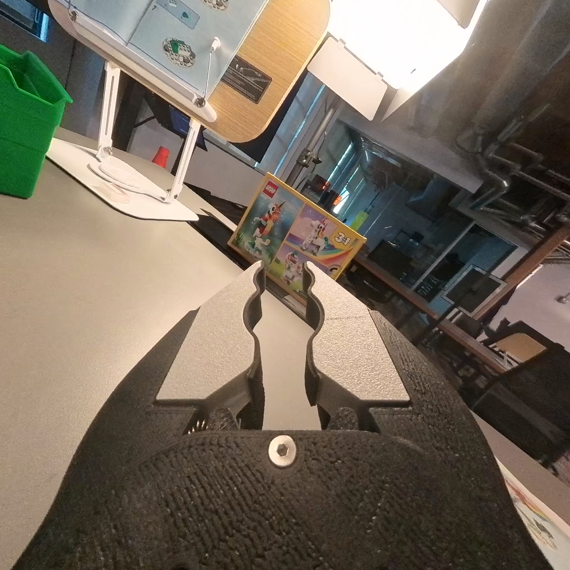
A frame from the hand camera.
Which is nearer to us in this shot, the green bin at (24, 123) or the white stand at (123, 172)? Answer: green bin
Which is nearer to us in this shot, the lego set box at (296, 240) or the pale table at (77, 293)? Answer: pale table
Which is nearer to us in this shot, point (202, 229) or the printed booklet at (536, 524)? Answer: printed booklet at (536, 524)
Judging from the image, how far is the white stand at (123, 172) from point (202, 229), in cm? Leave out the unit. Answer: 16.6
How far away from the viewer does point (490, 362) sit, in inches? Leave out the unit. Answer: 68.7
